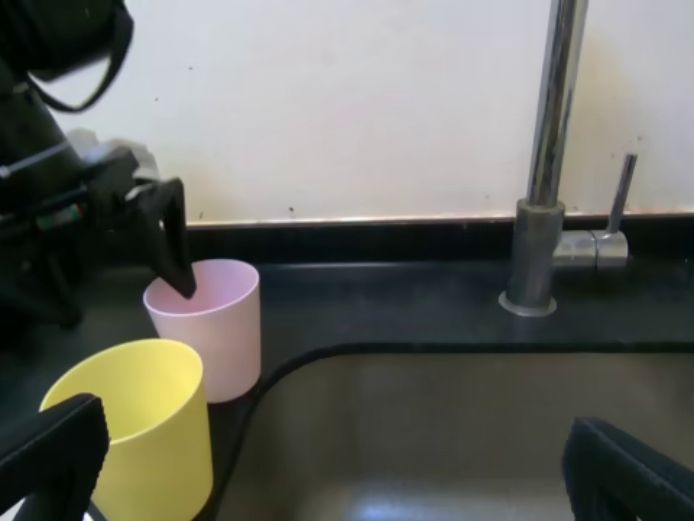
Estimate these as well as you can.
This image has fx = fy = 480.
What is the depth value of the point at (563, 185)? Roughly 49.9 centimetres
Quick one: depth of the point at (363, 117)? Roughly 47.2 centimetres
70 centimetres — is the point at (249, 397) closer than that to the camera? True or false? True
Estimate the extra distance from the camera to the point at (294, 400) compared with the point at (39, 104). Roughly 11.2 centimetres
